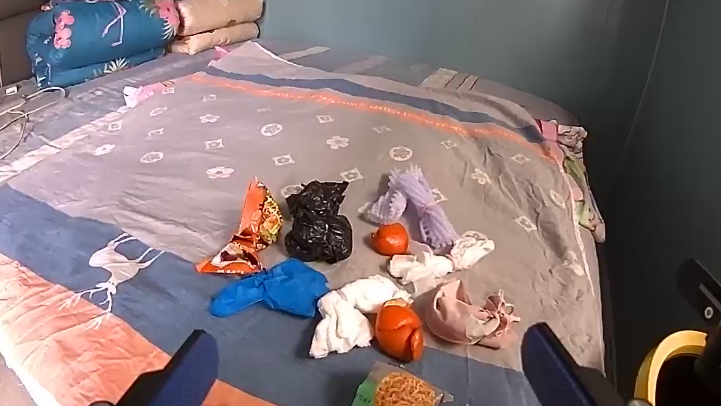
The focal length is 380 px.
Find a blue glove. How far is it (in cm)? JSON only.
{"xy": [269, 290], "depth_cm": 37.9}
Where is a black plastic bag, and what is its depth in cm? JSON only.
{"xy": [317, 221], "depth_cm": 45.4}
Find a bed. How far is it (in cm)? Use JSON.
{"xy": [60, 237], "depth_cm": 40.8}
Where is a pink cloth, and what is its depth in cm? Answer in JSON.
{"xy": [468, 311], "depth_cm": 37.0}
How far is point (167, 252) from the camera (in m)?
0.435
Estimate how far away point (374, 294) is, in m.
0.406
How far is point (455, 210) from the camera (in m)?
0.605
